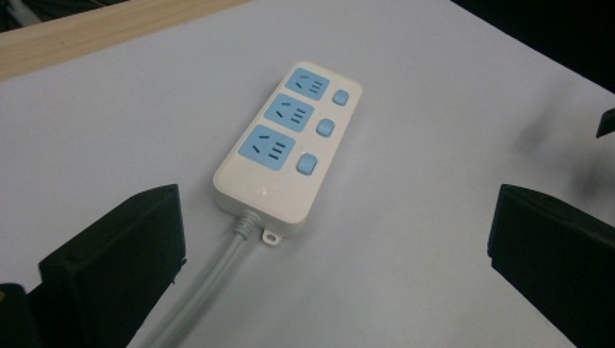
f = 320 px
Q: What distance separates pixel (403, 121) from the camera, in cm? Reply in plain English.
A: It's about 32.8cm away.
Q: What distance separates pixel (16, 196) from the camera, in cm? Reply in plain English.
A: It's about 21.2cm away.
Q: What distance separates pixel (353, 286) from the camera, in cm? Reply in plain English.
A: It's about 22.4cm away.
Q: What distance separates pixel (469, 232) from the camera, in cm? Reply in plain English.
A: It's about 26.8cm away.
